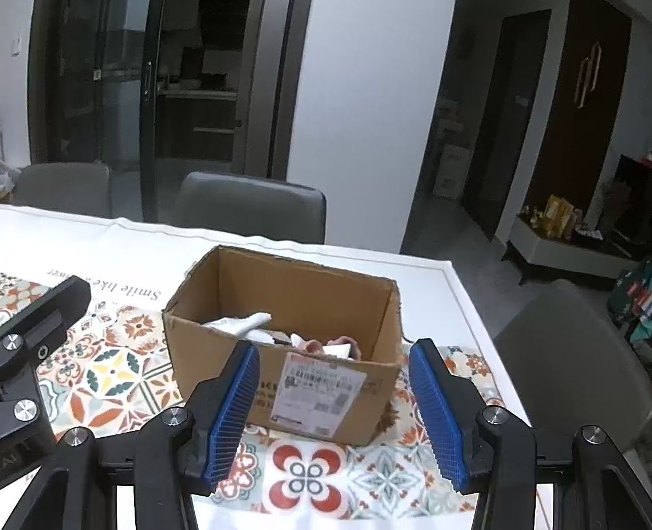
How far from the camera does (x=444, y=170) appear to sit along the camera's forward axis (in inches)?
133.60

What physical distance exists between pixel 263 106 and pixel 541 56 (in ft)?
7.315

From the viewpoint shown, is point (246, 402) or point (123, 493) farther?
point (123, 493)

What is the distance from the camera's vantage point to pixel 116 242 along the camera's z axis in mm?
677

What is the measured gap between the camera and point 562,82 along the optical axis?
1.813 m

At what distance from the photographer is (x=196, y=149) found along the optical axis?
3.293 m

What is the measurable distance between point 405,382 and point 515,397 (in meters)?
0.178

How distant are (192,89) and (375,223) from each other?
2.685 m

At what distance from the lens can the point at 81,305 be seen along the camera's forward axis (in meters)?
0.110

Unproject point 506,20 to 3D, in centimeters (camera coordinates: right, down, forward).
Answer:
(169.5, -229.0, 240.7)

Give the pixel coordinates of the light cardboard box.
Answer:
[280,353]

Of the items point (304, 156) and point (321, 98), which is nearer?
point (321, 98)

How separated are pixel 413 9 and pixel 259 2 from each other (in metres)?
0.724

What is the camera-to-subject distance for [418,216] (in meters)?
3.039

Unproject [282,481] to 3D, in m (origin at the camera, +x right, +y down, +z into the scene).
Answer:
(-0.047, 0.233, 0.328)

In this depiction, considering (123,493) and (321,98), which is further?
(321,98)

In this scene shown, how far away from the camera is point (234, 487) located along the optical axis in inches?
12.22

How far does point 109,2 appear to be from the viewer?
3.769 ft
